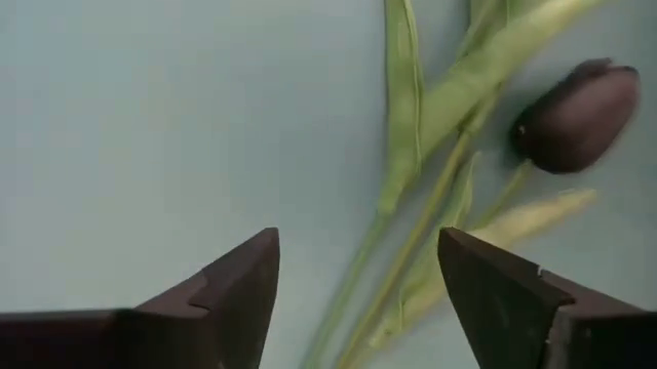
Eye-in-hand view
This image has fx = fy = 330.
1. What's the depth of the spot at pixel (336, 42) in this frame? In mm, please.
Estimated at 144 millimeters.
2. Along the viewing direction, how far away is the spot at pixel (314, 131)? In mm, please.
Depth: 151 millimeters.
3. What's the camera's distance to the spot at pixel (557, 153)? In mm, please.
Somewhere near 144 millimeters.
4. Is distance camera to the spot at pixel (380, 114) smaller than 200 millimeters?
yep
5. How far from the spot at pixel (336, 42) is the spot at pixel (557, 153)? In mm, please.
roughly 108 millimeters
